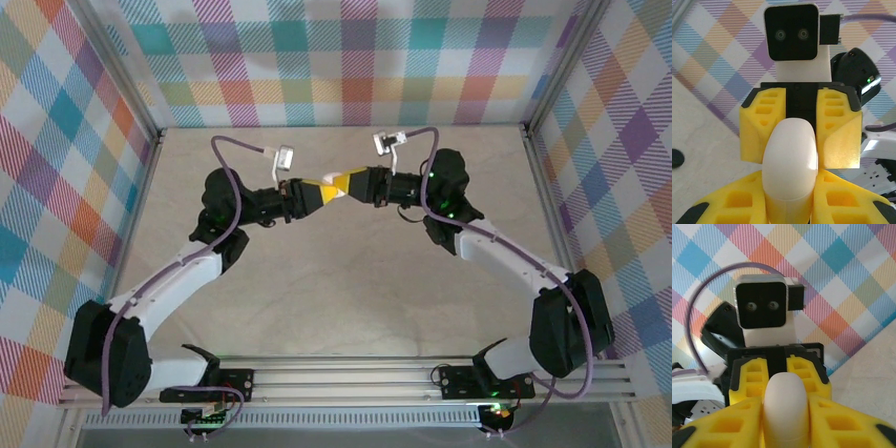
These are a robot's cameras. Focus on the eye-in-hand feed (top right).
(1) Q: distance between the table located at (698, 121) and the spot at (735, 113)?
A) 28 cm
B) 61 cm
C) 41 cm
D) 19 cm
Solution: D)
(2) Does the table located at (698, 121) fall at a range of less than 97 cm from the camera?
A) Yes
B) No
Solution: A)
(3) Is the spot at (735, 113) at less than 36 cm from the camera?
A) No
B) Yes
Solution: A)
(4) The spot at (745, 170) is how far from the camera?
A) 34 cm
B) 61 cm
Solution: B)
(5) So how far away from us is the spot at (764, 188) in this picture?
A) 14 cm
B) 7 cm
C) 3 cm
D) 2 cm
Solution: B)
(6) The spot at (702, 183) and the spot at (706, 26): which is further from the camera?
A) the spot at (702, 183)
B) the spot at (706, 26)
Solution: B)
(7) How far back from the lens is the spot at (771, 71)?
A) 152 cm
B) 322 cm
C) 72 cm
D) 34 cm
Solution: C)
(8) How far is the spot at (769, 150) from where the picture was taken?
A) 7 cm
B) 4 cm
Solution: A)
